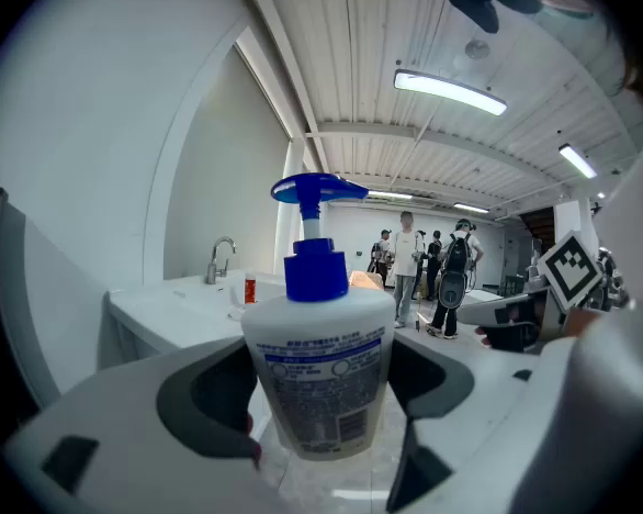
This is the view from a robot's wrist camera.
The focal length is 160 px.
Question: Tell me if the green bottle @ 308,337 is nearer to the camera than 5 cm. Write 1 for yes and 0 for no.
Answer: This photo doesn't show any green bottle.

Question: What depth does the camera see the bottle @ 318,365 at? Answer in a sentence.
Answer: The bottle @ 318,365 has a depth from the camera of 6.6 cm.

